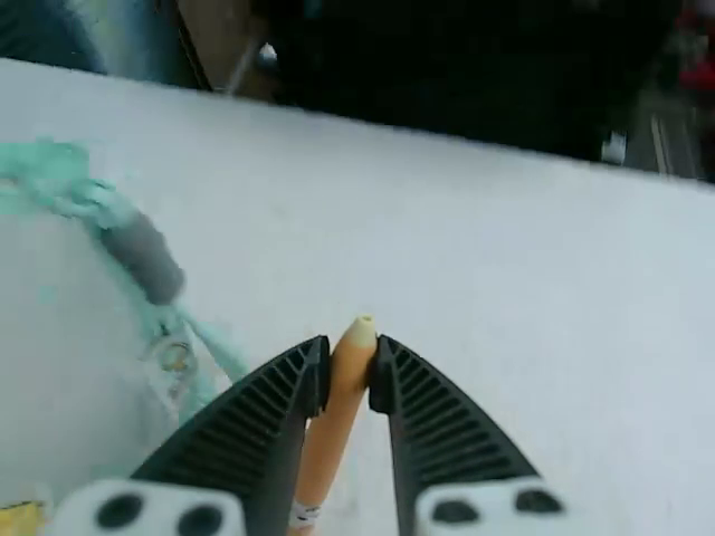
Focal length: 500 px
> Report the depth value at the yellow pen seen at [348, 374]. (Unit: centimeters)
The depth is 14 cm.
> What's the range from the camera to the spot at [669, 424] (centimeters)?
The spot at [669, 424] sits about 32 cm away.
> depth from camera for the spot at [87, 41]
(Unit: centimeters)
Looks like 95 cm.
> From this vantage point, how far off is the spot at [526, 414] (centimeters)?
It's 32 cm away.
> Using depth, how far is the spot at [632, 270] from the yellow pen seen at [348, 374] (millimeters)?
325 mm or so.
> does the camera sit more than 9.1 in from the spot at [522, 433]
yep
